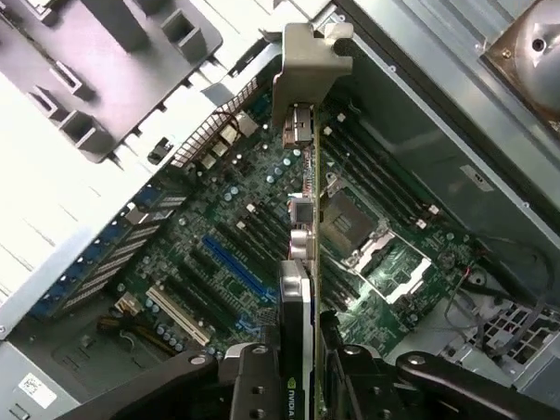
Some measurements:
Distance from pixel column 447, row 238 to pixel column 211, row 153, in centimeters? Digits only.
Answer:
27.9
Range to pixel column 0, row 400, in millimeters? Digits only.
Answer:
257
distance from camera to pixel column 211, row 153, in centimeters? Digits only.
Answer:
38.7
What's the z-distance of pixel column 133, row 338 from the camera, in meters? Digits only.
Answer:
0.362
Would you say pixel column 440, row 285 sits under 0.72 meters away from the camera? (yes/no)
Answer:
yes
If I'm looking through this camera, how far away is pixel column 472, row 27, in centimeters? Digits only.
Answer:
43.1
